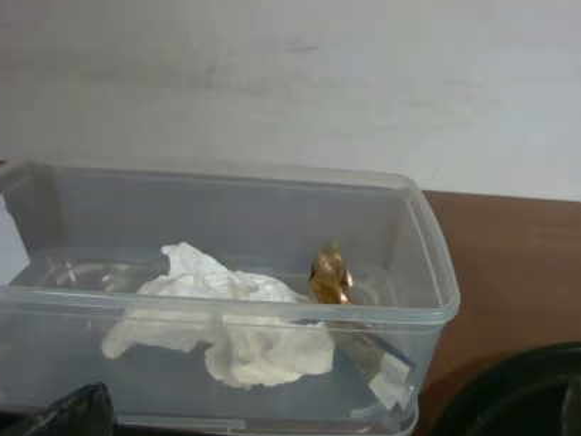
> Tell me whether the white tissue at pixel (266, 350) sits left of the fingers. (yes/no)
Yes.
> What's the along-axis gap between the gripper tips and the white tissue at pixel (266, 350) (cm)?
16.2 cm.
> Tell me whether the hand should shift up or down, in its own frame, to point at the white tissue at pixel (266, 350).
Down.
